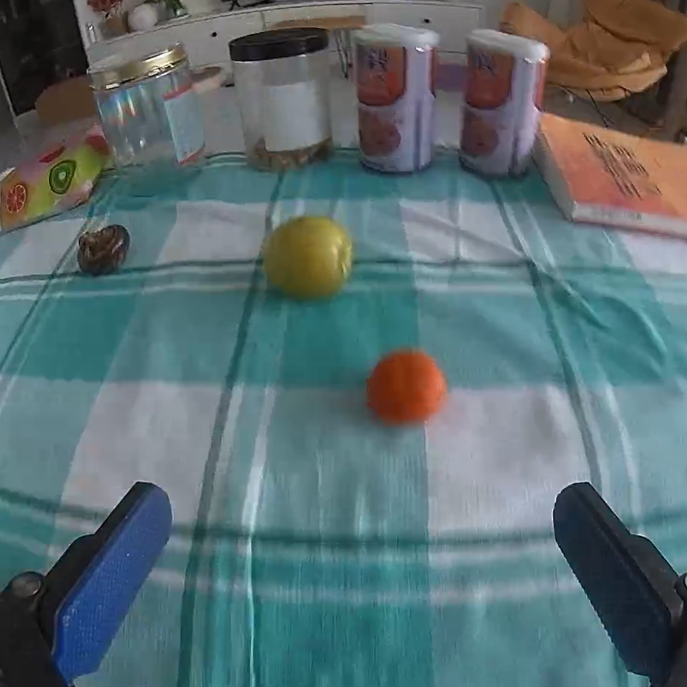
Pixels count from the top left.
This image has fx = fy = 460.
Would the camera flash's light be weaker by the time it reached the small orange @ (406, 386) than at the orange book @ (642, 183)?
no
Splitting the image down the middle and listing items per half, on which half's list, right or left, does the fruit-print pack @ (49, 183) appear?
left
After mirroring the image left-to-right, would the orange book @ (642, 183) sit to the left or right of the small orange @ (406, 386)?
left
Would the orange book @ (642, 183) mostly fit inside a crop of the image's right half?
yes
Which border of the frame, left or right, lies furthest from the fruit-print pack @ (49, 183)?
right
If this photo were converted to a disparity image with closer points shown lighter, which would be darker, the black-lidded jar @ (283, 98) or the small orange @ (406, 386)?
the black-lidded jar
